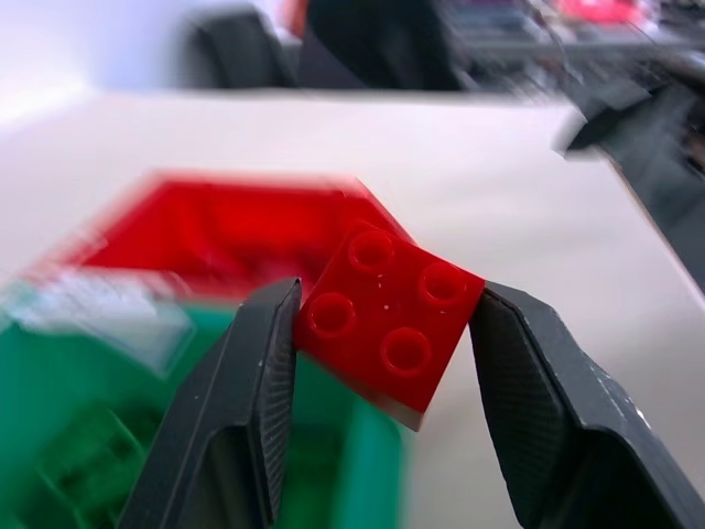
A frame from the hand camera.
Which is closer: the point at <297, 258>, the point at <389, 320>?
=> The point at <389, 320> is closer.
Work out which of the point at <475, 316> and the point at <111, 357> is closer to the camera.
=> Closer: the point at <475, 316>
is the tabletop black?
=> no, it's a pale color
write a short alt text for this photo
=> a dark two-fingered gripper holds up a red block with round studs above a pale table with colored bins.
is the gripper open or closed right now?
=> partly closed, gripping something
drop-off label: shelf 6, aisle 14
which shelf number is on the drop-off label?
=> shelf 6
